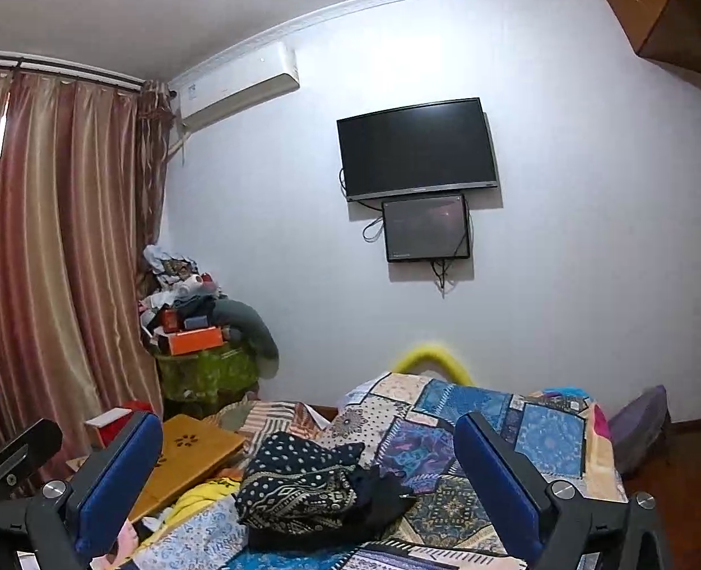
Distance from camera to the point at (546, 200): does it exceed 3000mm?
No.

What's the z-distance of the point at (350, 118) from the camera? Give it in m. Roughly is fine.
1.61m.

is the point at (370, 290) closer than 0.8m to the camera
No.

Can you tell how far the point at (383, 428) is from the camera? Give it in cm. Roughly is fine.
81cm.

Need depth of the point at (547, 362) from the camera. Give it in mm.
1461mm.

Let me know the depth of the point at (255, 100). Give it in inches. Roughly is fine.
73in.

